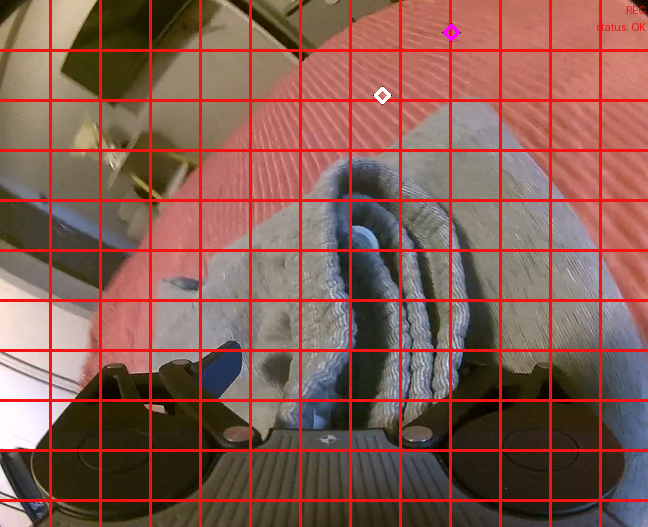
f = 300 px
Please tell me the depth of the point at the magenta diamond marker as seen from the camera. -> about 24 centimetres
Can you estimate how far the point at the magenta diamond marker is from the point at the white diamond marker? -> about 13 centimetres
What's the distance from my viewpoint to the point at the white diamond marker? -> about 26 centimetres
